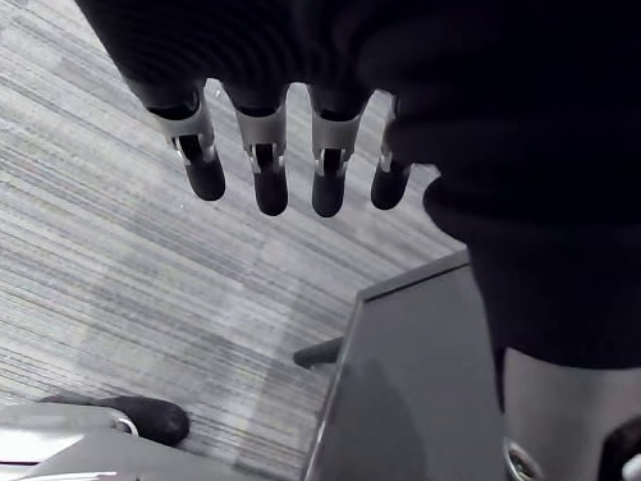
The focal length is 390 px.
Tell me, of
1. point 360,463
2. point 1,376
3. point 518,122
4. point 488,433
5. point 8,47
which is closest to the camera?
point 518,122

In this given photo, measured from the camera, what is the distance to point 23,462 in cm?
27.6

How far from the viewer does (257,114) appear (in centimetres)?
11.4

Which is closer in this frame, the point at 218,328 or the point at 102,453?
the point at 102,453

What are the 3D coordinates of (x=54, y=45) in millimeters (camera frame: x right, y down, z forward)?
(-397, -290, 619)

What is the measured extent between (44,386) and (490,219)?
2.067 feet

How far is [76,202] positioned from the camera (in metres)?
0.58

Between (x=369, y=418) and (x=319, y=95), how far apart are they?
0.994 ft

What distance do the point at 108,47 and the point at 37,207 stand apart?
0.60 metres

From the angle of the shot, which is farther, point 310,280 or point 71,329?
point 310,280

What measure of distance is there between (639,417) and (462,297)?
0.24 m

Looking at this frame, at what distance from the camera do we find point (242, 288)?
0.64 meters

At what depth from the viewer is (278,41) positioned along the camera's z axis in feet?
0.23

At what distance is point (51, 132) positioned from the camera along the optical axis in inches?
23.27

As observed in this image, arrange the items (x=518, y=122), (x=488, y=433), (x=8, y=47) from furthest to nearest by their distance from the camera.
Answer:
(x=8, y=47)
(x=488, y=433)
(x=518, y=122)

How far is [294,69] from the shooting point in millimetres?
78

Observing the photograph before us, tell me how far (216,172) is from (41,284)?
1.696 ft

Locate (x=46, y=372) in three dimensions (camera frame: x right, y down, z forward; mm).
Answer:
(-359, 175, 521)

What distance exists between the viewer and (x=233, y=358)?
2.004 feet

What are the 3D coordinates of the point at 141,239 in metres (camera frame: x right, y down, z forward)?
(-0.269, 0.000, 0.602)

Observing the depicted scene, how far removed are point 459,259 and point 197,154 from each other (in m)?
0.25

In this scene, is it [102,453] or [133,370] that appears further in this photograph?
[133,370]

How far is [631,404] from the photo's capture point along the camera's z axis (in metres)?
0.06
